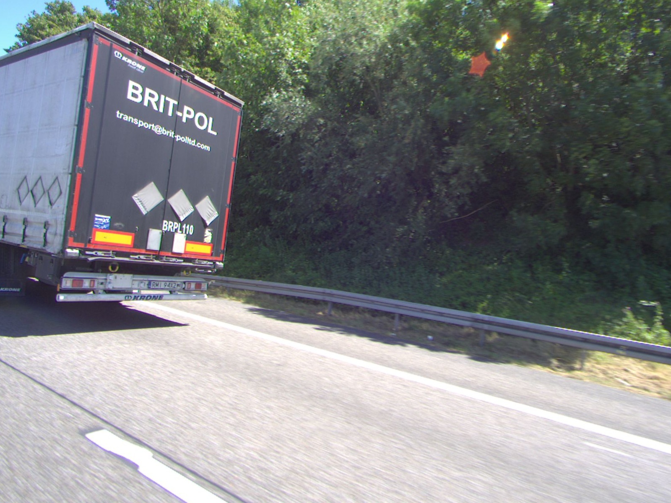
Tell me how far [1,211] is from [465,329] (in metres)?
9.80

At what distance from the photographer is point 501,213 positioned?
15.3 m

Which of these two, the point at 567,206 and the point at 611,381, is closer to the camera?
the point at 611,381

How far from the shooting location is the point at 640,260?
451 inches

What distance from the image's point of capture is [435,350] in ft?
26.9

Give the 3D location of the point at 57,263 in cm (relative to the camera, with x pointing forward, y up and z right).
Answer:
(676, -18, -435)

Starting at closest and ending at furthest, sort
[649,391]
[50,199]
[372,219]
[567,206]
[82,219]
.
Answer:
[82,219] → [50,199] → [649,391] → [567,206] → [372,219]

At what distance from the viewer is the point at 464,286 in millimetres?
11910

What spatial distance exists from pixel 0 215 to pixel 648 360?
1090cm

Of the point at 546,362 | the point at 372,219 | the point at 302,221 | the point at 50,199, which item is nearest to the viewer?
the point at 50,199

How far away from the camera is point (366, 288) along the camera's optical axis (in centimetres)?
1306

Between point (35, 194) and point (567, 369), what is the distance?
9546 millimetres

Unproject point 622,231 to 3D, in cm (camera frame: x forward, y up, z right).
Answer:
(1055, 51, 759)

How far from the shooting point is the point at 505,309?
35.0ft

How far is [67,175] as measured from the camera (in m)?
5.57

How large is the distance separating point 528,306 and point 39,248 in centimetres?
1048

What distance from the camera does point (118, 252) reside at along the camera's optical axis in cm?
490

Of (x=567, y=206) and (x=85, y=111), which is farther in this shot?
(x=567, y=206)

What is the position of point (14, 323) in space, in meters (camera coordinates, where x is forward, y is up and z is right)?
(6.25, -1.01, -4.63)

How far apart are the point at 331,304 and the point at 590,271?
26.2ft

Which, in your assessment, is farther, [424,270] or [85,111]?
[424,270]

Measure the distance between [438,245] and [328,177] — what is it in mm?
4750

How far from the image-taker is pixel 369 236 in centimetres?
1568
